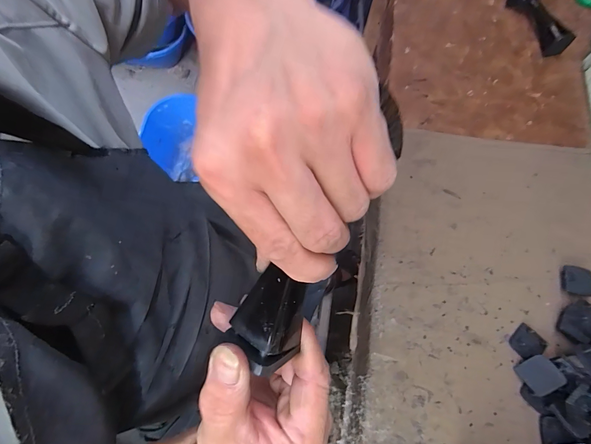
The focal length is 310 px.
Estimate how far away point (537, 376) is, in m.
0.327
